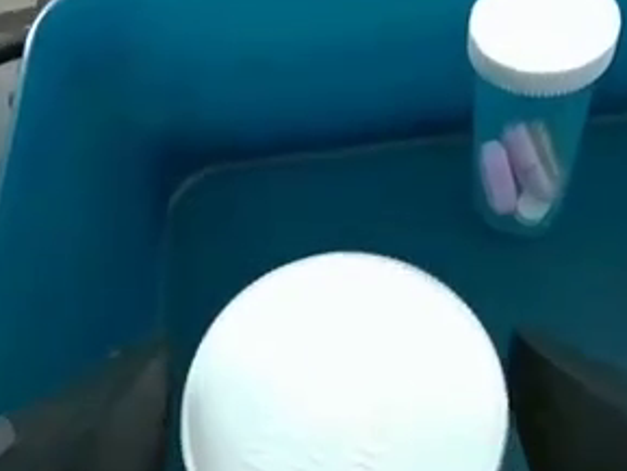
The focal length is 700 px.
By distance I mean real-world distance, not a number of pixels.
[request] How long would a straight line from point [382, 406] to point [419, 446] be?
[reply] about 0.7 centimeters
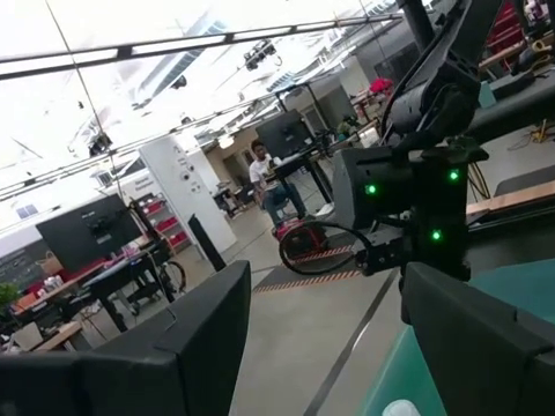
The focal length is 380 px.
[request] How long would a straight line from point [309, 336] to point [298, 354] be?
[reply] about 15.0 centimeters
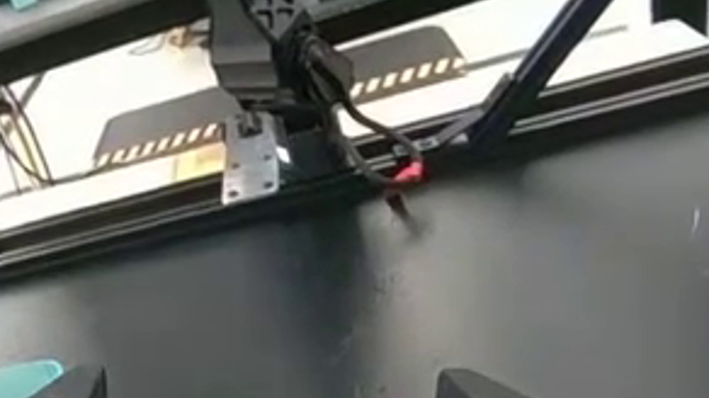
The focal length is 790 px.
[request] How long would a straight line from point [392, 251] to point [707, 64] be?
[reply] about 30.5 centimeters
